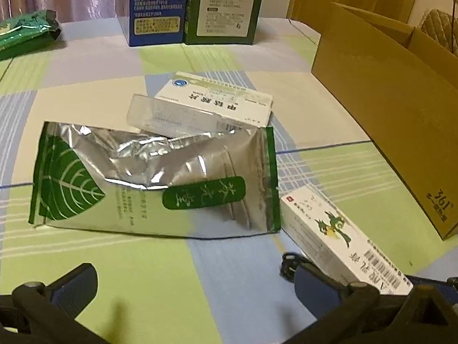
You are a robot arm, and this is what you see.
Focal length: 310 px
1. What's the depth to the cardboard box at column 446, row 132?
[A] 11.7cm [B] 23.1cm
B
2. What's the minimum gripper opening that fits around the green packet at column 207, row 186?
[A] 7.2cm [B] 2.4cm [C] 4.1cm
A
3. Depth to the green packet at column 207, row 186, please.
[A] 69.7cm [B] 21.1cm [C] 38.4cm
B
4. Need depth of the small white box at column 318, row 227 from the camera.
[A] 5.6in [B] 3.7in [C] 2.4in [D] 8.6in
D
